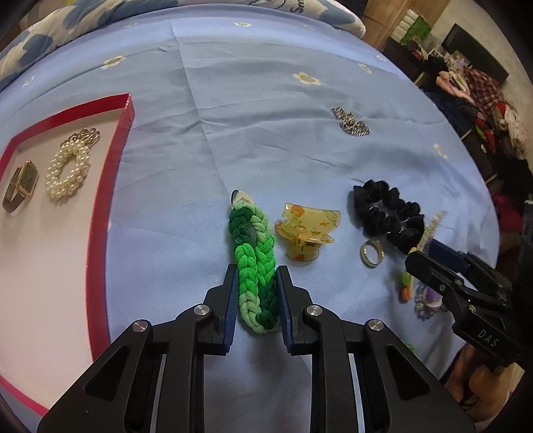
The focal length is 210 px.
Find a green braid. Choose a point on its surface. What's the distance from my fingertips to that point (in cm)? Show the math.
Where the fingertips would meet: pixel (256, 273), depth ≈ 13.1 cm
Green braid: pixel (258, 302), depth ≈ 11.3 cm
Ahead = object depth - fingertip depth = 11.3 - 13.1 = -1.8 cm
Right of the fingertips ≈ 0.1 cm
Down from the fingertips ≈ 1.4 cm
Straight-line distance = √(ahead² + right² + down²) = √((-1.8)² + 0.1² + 1.4²) = 2.3 cm
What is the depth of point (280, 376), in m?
0.10
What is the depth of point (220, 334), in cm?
7.2
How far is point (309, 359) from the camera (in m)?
0.11
